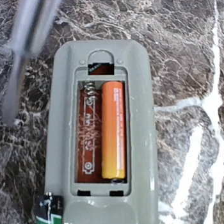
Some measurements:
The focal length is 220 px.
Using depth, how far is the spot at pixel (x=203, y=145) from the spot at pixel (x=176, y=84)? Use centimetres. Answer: Close to 3.9 centimetres.
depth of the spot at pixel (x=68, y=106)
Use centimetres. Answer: It's 9.4 centimetres away.
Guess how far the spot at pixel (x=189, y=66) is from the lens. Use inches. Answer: Close to 5.2 inches.
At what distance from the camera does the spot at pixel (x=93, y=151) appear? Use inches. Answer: 3.6 inches from the camera.
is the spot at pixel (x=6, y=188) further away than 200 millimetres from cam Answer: no
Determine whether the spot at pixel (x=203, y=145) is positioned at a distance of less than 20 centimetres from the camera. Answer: yes
